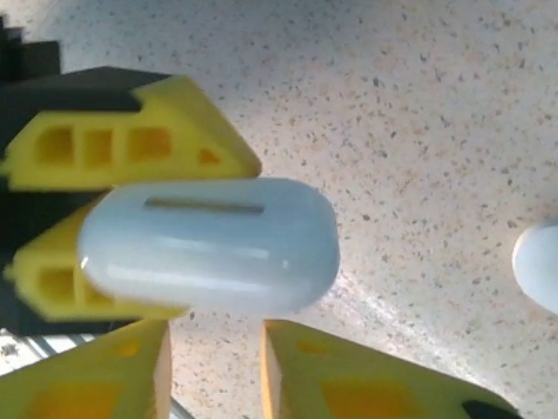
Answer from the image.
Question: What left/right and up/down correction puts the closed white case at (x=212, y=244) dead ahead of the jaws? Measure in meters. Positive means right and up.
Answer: 0.000, 0.004

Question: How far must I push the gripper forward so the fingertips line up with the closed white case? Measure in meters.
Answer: 0.024

